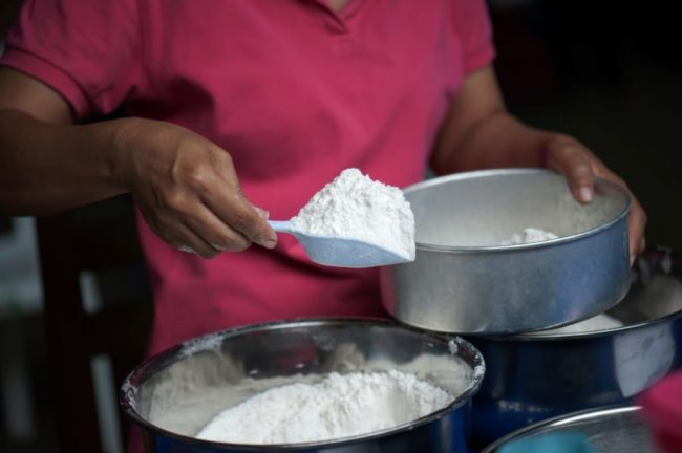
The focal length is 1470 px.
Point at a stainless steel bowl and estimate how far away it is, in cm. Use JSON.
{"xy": [510, 272], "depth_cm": 128.0}
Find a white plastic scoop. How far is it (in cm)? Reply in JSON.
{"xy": [340, 249], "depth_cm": 126.7}
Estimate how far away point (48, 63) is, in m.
1.44
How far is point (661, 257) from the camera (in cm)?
151.3
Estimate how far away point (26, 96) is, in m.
1.45
